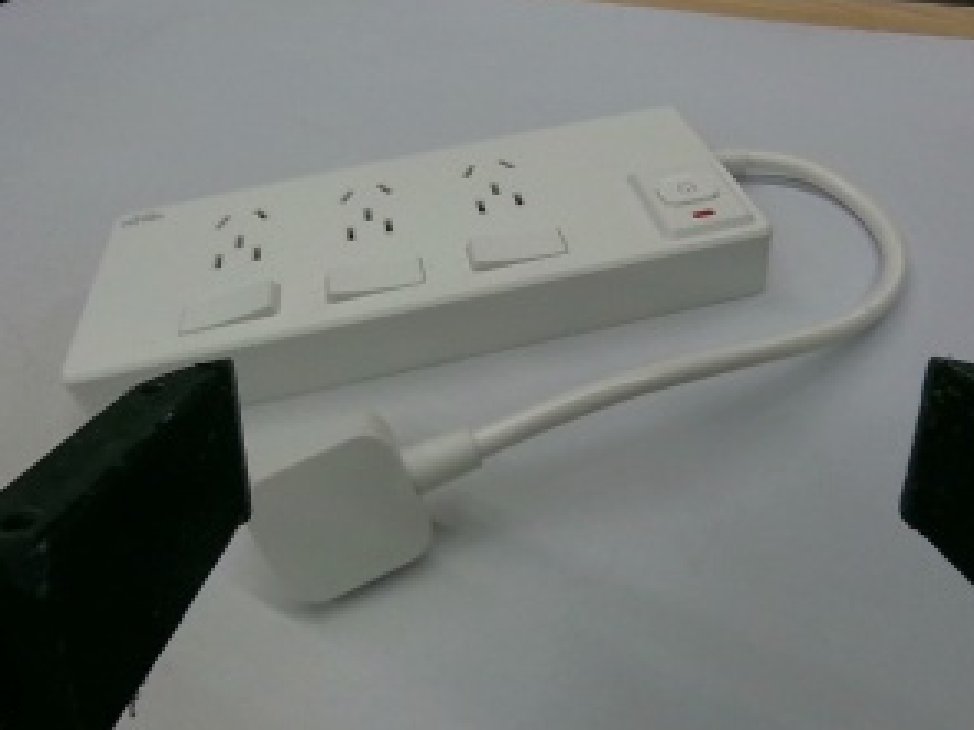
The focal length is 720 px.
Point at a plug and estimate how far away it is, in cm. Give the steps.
Location: (341, 516)
Endpoints: (259, 541), (478, 459)
Apparent span = √((478 - 259)² + (541 - 459)²) = 234 px
Physical span ≈ 5.1 cm
Depth = focal length · physical span / apparent span = 720 · 5.1 / 234 = 15.7 cm
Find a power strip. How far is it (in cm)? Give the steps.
Location: (351, 275)
Endpoints: (78, 330), (745, 196)
Apparent span = √((745 - 78)² + (330 - 196)²) = 680 px
Physical span ≈ 20.8 cm
Depth = focal length · physical span / apparent span = 720 · 20.8 / 680 = 22.0 cm
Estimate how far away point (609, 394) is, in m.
0.175
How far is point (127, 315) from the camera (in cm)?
21.8
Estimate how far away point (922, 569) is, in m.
0.158
